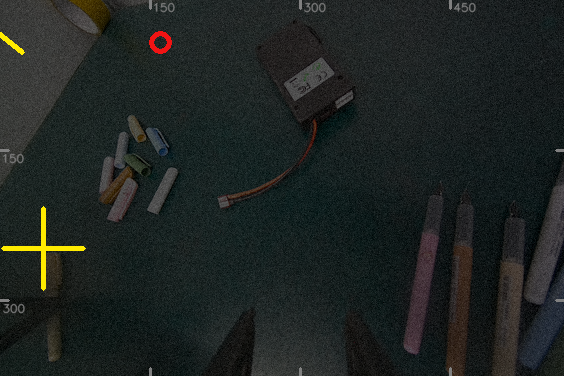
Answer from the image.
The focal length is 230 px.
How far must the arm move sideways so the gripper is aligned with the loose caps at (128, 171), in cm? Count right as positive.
-23.8

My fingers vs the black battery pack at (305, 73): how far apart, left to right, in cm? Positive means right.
1.0

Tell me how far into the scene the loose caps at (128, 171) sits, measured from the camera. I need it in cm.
31.9

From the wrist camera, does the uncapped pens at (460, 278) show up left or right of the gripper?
right

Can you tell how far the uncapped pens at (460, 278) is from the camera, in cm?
16.0

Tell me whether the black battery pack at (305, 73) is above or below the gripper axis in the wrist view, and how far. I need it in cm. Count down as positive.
-8.7

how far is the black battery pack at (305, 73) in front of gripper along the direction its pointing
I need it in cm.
22.2

